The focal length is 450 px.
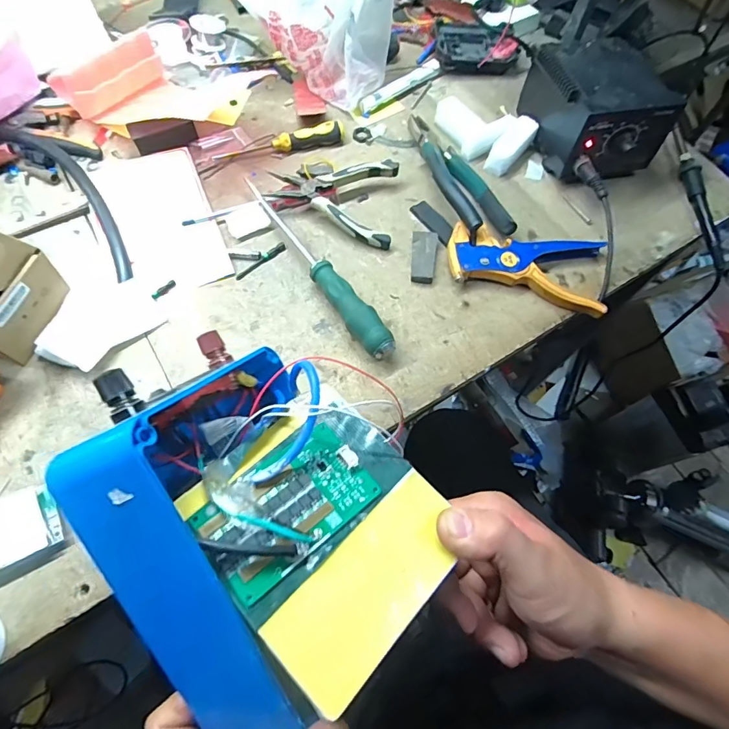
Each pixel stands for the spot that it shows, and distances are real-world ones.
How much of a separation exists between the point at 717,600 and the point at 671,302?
2.307ft

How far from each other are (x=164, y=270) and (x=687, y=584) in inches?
49.52

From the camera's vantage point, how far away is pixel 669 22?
0.812 m

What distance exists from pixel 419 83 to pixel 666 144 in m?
0.326

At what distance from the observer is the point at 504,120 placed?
0.546 metres

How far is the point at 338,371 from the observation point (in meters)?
0.432

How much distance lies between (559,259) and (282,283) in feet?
1.016

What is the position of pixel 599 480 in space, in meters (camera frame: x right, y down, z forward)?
(0.504, 0.249, 0.964)

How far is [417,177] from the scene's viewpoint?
21.01 inches

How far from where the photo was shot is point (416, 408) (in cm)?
42.3

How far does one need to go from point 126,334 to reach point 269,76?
401mm

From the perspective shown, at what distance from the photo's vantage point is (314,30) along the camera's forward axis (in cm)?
51.4

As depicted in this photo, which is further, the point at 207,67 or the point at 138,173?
the point at 207,67

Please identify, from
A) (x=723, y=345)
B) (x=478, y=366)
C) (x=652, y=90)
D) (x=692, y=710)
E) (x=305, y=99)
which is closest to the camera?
(x=692, y=710)

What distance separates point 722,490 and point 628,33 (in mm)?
1077

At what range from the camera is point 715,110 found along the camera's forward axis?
1.376 metres

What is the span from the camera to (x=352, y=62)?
529 mm

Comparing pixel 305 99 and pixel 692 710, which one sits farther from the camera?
pixel 305 99

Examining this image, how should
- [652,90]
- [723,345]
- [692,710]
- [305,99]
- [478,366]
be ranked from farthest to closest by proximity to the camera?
1. [723,345]
2. [305,99]
3. [652,90]
4. [478,366]
5. [692,710]

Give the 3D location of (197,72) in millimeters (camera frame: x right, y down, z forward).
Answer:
(-222, -387, 597)

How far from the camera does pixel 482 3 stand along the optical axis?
25.17 inches

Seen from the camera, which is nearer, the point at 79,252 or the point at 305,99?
the point at 79,252

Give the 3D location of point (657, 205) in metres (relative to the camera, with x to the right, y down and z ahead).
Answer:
(0.352, -0.191, 0.542)
